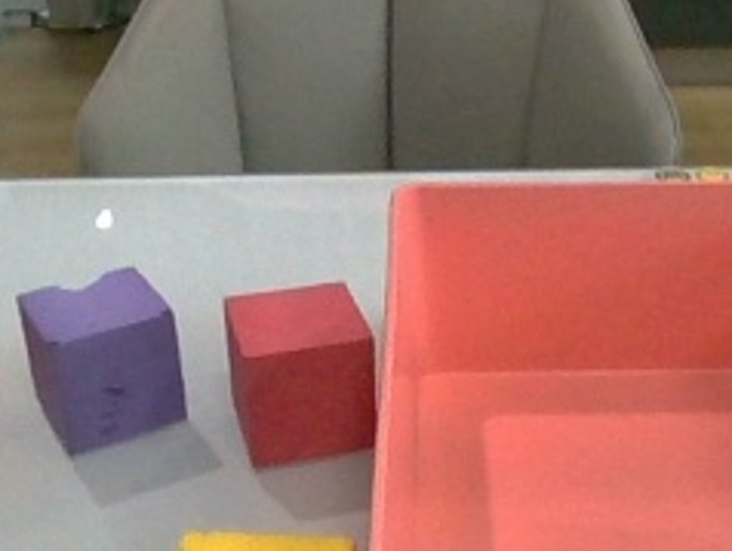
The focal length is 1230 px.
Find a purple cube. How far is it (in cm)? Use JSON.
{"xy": [106, 370], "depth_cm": 56.5}
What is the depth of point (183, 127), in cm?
100.9
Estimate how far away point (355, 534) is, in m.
0.528
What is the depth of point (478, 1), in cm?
103.0
